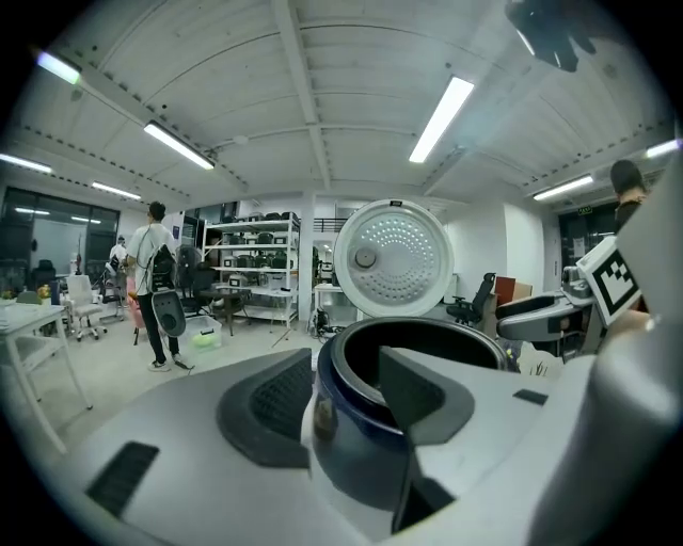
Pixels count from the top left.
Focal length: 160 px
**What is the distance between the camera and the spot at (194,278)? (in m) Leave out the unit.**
2.21

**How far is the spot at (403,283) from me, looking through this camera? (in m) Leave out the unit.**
0.34

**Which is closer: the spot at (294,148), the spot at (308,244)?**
spot at (294,148)

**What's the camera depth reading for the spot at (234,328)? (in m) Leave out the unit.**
2.22

